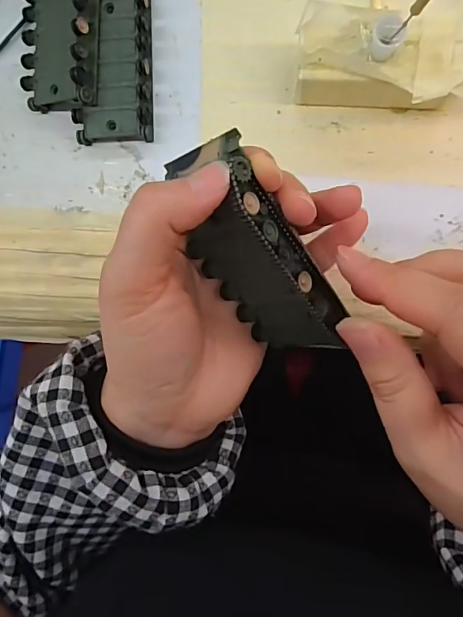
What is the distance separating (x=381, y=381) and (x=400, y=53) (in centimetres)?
15.7

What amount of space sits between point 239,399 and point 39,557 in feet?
0.391

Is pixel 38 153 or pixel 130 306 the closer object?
pixel 130 306

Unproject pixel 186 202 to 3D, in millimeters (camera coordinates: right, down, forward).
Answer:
(-15, -35, 150)

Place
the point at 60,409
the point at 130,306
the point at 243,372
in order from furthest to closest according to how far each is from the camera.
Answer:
1. the point at 243,372
2. the point at 60,409
3. the point at 130,306

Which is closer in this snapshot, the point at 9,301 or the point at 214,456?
the point at 214,456

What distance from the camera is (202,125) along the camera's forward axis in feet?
0.843

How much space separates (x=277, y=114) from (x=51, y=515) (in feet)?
0.758

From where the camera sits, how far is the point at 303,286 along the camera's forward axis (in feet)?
0.580

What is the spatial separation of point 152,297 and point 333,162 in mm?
144

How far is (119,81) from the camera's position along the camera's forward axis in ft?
0.824

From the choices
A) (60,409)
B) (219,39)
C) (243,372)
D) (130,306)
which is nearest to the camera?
(130,306)

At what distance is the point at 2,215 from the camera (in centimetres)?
27.3

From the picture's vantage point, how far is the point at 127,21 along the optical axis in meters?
0.249

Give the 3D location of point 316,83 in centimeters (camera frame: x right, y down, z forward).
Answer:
(4.2, -11.1, 22.2)

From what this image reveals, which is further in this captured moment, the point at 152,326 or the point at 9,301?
the point at 9,301

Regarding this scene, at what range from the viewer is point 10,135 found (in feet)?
0.898

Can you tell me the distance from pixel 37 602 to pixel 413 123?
312 millimetres

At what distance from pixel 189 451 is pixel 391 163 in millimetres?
179

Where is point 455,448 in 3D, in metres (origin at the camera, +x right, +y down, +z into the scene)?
(0.074, 0.046, 0.159)

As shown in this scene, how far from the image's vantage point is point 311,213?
0.533ft

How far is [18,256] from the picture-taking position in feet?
0.876

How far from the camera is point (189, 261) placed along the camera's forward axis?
0.195m
